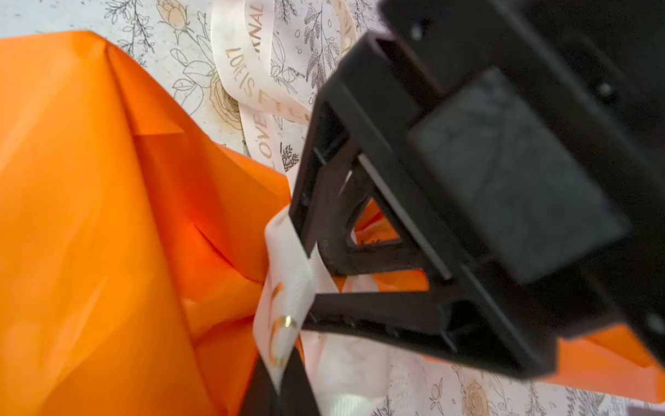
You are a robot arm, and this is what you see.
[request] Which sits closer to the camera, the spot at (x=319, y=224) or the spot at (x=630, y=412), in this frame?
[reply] the spot at (x=319, y=224)
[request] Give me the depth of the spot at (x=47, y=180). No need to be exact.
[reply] about 0.07 meters
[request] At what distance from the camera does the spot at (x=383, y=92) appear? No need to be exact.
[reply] about 0.07 meters
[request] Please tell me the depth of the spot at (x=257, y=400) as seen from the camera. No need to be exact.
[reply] about 0.08 meters
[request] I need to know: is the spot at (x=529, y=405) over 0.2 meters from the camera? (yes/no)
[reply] yes
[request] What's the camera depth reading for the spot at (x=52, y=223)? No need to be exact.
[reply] about 0.07 meters
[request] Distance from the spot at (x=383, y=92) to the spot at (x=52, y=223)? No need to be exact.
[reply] about 0.07 meters
